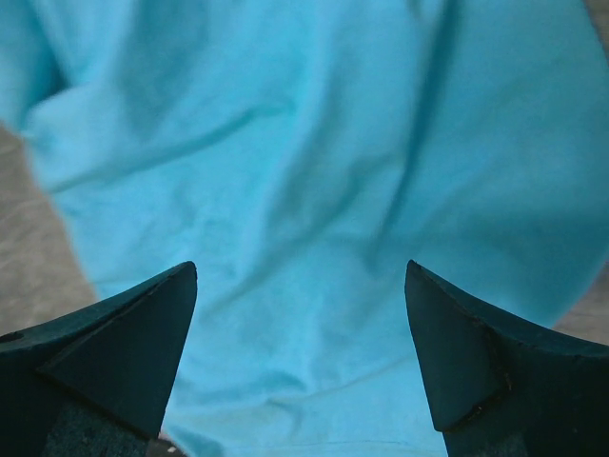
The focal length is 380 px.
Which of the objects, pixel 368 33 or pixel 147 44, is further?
pixel 147 44

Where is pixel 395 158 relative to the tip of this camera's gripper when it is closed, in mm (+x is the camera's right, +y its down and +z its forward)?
(44, -50, 26)

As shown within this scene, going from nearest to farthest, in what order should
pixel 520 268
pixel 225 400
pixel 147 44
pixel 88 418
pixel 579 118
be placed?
pixel 88 418 → pixel 579 118 → pixel 520 268 → pixel 147 44 → pixel 225 400

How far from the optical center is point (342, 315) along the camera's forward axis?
21.0 centimetres

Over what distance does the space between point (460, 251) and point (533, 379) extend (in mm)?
120

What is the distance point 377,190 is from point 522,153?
0.06 metres

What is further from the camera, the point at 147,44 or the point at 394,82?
the point at 147,44

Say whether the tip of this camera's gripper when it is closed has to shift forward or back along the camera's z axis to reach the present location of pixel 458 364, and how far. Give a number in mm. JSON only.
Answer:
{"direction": "back", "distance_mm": 55}

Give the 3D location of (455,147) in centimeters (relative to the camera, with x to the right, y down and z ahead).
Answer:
(6.3, -3.5, 16.5)

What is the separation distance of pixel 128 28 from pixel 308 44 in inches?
4.26

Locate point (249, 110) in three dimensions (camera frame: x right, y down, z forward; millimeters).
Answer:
(-33, -61, 195)

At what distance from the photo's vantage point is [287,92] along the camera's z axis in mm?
185

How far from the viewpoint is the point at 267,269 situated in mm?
220

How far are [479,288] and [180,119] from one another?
0.18 m

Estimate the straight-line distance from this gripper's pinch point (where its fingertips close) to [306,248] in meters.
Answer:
0.06

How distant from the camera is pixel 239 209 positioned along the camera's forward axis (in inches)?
8.46

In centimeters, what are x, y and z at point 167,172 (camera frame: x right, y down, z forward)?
(-8.7, -3.3, 22.6)

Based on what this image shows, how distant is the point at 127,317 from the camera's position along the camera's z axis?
9.5 cm

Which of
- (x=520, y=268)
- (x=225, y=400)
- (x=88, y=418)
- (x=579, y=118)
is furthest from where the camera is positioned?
(x=225, y=400)

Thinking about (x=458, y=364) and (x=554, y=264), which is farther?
(x=554, y=264)

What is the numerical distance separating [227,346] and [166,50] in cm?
18.4

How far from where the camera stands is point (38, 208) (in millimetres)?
281

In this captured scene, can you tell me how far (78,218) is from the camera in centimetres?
26.8

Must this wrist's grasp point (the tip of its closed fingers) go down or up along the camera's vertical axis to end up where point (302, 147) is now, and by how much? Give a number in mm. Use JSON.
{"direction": "up", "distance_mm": 59}

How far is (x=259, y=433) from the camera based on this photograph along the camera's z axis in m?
0.26

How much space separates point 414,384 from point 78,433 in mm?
172

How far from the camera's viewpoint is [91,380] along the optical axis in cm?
8.0
